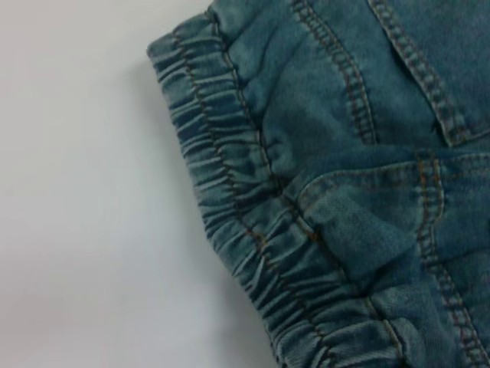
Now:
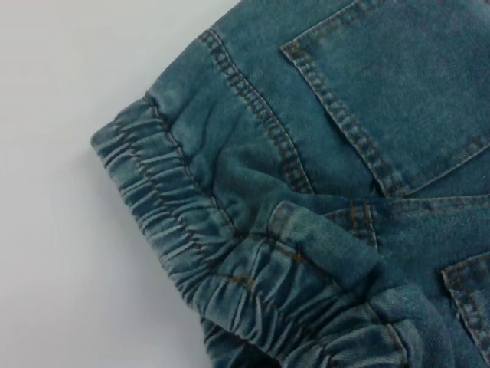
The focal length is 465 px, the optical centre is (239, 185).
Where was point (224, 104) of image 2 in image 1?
[286, 29]
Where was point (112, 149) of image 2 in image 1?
[168, 65]
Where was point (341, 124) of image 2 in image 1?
[407, 60]
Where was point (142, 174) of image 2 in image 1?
[193, 95]
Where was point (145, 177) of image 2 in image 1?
[196, 98]
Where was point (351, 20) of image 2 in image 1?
out of view
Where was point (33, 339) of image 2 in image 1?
[73, 247]
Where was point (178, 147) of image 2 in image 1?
[234, 69]
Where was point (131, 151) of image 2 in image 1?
[186, 69]
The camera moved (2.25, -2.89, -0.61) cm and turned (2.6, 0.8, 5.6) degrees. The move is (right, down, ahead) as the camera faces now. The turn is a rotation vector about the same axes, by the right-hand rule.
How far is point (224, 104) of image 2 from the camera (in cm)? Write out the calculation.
Same point in image 1: (286, 29)
Lens distortion: small
Corrected for the turn = (286, 29) rotated by (-2.6, -0.8, -5.6) degrees = (265, 49)
Shift in y = 49 − 104 = -55 px
Pixels from centre = 49 − 185 = -136 px
Depth = (focal length × move down − pixels from centre × move ahead) / shift = (465 × (-2.89) − (-136) × (-0.61)) / (-55) = (-1343.85 − 82.96) / (-55) = -1426.81 / (-55) = 25.9 cm
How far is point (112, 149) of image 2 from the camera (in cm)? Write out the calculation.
Same point in image 1: (168, 65)
Lens distortion: small
Corrected for the turn = (168, 65) rotated by (-2.6, -0.8, -5.6) degrees = (152, 95)
Shift in y = 95 − 149 = -54 px
Pixels from centre = 95 − 185 = -90 px
Depth = (focal length × move down − pixels from centre × move ahead) / shift = (465 × (-2.89) − (-90) × (-0.61)) / (-54) = (-1343.85 − 54.9) / (-54) = -1398.75 / (-54) = 25.9 cm
